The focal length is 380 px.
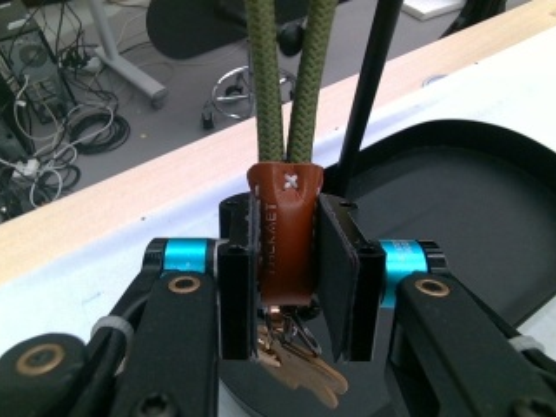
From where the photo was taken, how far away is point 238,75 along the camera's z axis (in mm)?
1615

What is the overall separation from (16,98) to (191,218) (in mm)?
1421

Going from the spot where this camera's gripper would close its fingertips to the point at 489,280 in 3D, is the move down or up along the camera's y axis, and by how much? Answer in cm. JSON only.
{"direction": "down", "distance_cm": 4.1}

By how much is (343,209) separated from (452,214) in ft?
0.809

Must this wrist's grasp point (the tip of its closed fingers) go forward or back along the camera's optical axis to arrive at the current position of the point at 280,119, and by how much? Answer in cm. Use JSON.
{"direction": "back", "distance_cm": 2.6}

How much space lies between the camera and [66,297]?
0.831ft

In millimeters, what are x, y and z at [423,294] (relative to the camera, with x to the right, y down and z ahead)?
(25, 15, 68)

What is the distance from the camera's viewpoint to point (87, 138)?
4.596 ft

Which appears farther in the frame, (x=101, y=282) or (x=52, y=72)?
(x=52, y=72)

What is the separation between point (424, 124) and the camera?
327 millimetres

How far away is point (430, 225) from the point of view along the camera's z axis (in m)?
0.295

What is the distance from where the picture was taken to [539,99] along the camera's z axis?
0.400 meters

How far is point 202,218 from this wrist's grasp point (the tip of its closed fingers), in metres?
0.195

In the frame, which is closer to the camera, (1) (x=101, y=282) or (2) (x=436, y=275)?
(2) (x=436, y=275)

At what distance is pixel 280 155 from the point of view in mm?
89

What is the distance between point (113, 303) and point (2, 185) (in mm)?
1316

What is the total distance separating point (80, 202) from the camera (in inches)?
13.11

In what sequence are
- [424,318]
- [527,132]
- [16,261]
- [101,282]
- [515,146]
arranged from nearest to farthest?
[424,318] → [101,282] → [16,261] → [515,146] → [527,132]

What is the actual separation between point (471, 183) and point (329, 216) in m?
0.283

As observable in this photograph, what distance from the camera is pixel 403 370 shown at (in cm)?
7.4

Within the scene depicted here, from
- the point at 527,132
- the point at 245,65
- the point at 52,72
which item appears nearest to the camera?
the point at 527,132

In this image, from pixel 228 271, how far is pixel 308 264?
0.023m

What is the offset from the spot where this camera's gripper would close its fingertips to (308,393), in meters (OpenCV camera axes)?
(0.016, 0.098, 0.102)

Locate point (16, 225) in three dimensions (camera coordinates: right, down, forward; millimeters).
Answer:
(-233, 15, 317)

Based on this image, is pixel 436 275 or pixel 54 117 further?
pixel 54 117

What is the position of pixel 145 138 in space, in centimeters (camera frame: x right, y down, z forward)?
(-51.4, -27.2, 141.9)

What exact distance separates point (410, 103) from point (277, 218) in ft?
1.178
